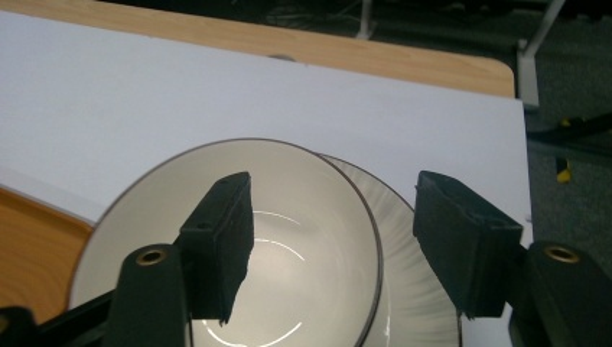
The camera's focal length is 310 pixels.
**Question:** what is distance of the spot at <303, 106> to the camera
**Answer:** Approximately 0.280 metres

**Question:** Of the spot at <573, 23> and the spot at <578, 80>, which has the smaller depth?
**Answer:** The spot at <578, 80>

**Question:** distance from the spot at <264, 255> to the spot at <266, 204>?
**Answer:** Approximately 0.030 metres

**Question:** Does the spot at <266, 204> lie beyond 0.2 metres of the camera? True or false?
**Answer:** False

